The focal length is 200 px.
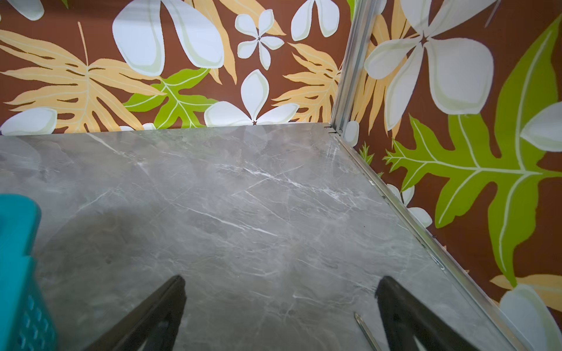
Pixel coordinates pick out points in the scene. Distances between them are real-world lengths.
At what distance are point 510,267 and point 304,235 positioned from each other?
0.237 meters

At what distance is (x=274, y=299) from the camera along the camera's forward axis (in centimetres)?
18.8

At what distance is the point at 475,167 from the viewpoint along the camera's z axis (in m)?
0.249

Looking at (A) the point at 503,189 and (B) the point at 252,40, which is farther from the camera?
(B) the point at 252,40

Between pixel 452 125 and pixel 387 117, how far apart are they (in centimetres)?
12.6

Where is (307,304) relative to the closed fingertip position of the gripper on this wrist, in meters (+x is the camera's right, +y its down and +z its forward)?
(0.026, 0.064, 0.092)

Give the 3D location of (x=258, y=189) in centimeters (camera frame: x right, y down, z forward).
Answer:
(-3.2, 2.1, 29.9)

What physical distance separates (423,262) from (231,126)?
404mm

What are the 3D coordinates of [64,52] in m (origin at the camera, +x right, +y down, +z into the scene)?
(-0.377, -0.200, 0.344)

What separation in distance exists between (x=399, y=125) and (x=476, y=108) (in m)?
0.120

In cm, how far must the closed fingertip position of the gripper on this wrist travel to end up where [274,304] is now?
11.0

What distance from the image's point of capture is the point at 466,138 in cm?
25.7

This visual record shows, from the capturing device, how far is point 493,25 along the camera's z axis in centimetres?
22.0

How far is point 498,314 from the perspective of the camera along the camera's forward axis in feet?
0.766

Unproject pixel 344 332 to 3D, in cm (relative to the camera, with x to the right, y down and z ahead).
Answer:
(5.7, 12.9, 17.2)

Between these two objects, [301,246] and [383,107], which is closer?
[301,246]

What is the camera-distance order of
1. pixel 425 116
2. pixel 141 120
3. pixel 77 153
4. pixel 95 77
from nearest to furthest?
1. pixel 425 116
2. pixel 77 153
3. pixel 95 77
4. pixel 141 120

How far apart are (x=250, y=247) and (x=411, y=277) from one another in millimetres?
180

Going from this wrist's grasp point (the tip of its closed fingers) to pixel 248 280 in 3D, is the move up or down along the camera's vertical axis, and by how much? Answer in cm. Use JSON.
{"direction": "down", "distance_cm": 4.9}

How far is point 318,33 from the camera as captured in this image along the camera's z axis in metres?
0.414

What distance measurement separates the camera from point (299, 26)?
39.9 centimetres

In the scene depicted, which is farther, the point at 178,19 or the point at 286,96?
the point at 286,96

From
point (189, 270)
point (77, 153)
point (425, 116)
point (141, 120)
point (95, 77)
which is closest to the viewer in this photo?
point (189, 270)

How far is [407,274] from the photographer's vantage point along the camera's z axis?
0.709 feet

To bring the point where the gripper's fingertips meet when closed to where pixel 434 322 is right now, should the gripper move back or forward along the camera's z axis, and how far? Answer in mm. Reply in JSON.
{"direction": "back", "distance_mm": 29}

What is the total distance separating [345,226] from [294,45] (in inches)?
14.17

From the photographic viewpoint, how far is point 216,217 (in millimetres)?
255
